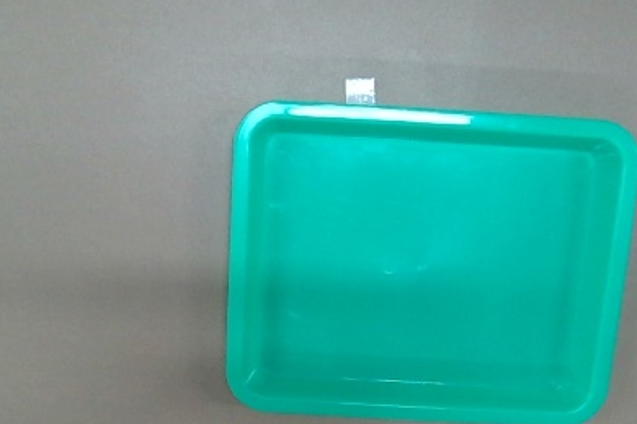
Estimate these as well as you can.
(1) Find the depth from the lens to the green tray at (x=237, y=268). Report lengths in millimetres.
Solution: ~532 mm
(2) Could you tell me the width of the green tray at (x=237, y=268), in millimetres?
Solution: ~334 mm
